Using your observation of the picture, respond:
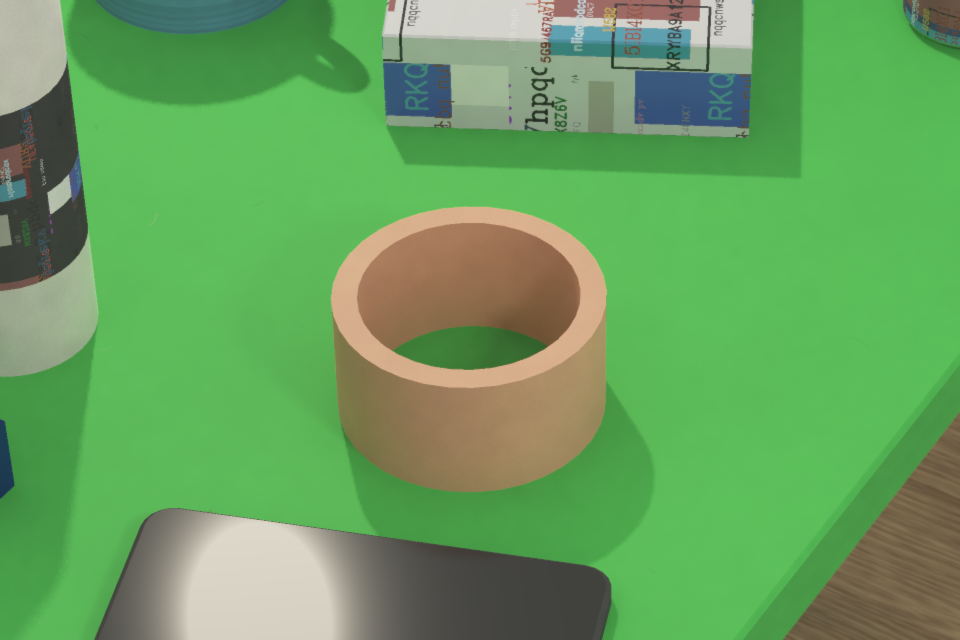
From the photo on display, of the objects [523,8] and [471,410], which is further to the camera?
[523,8]

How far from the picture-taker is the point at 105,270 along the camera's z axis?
49.17 inches

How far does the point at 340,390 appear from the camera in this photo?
1173 mm

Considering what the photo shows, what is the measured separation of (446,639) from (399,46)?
0.277 meters

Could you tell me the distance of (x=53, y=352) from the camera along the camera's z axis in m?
1.206

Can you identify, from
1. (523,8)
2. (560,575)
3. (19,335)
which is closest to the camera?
(560,575)

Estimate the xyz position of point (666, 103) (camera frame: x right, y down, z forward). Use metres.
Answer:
(0.070, -0.082, 1.291)

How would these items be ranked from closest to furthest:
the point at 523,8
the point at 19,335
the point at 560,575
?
the point at 560,575, the point at 19,335, the point at 523,8

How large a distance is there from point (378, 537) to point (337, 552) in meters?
0.015

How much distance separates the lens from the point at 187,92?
132.8cm

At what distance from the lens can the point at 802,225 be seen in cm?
126.1

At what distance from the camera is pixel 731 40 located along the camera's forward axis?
1273 millimetres

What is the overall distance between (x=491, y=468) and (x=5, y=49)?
0.213 m

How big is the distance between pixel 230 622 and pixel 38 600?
68 mm

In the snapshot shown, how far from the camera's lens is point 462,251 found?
119.9 cm

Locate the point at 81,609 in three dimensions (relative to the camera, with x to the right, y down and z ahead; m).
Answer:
(-0.131, 0.095, 1.121)

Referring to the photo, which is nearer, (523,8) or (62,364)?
(62,364)

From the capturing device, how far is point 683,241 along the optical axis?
1.255m

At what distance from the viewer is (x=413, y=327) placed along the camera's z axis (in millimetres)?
1215

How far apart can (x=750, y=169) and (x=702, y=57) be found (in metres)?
0.046

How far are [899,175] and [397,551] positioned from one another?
273 millimetres

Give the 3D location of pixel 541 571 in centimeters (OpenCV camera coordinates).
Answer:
(2.0, 8.2, 111.9)

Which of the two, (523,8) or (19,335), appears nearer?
(19,335)
